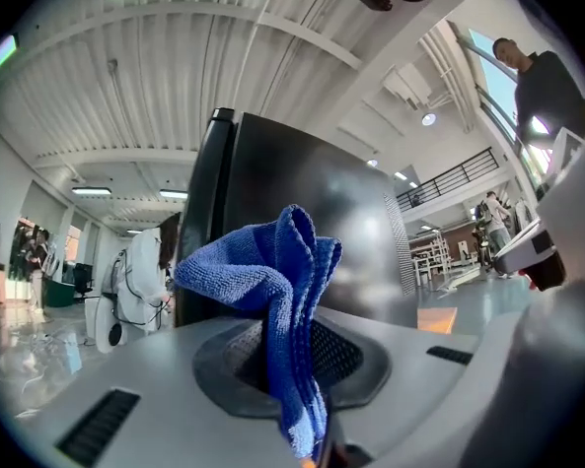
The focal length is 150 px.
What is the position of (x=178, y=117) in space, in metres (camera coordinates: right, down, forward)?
(-1.475, -1.520, 1.335)

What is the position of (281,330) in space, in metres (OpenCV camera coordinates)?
(-0.006, 0.057, 0.079)

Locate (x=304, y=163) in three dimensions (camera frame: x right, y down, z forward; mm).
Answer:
(17, -101, 199)

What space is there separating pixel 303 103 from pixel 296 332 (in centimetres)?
220.0

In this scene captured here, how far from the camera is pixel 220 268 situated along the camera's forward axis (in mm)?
85

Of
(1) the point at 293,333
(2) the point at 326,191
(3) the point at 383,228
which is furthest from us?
(3) the point at 383,228

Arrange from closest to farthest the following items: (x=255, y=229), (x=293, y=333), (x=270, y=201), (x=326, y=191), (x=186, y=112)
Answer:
(x=293, y=333) → (x=255, y=229) → (x=270, y=201) → (x=326, y=191) → (x=186, y=112)

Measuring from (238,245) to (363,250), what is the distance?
17.6cm

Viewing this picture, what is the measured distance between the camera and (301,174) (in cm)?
19.0

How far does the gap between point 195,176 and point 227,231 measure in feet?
0.223

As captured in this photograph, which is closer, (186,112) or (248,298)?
(248,298)

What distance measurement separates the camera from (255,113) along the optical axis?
61.86 inches

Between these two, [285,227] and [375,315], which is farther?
[375,315]

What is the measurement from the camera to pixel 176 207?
3.355 meters

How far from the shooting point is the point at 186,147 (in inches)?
72.16

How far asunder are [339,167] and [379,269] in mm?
180

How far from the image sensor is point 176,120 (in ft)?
4.480

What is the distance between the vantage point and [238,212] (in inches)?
5.48

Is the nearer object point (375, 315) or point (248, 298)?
point (248, 298)

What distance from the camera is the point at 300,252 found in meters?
0.092

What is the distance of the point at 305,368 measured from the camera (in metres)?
0.072

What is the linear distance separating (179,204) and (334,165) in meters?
4.502

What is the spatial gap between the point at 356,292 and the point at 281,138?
0.238 m
